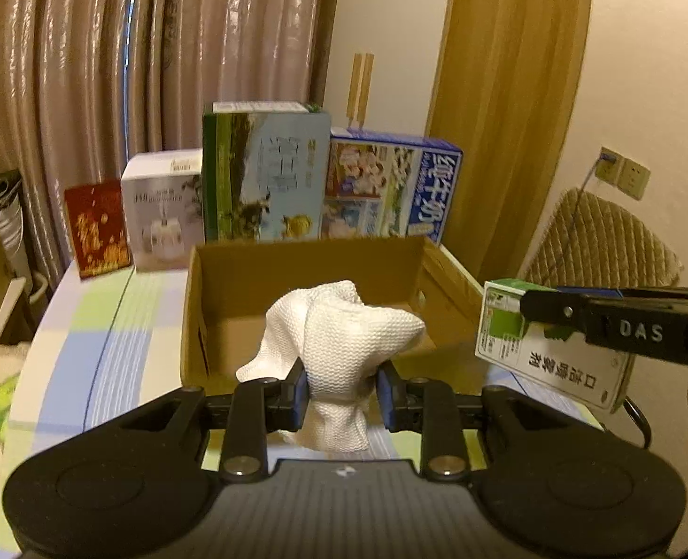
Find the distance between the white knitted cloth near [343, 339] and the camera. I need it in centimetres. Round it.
13 cm
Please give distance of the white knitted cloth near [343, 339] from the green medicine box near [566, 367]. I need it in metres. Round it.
0.14 m
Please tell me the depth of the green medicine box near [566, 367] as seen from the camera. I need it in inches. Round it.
7 in
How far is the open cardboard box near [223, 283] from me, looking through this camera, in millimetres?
453 mm
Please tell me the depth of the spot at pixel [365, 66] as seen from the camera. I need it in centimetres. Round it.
91 cm
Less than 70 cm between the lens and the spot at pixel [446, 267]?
Yes
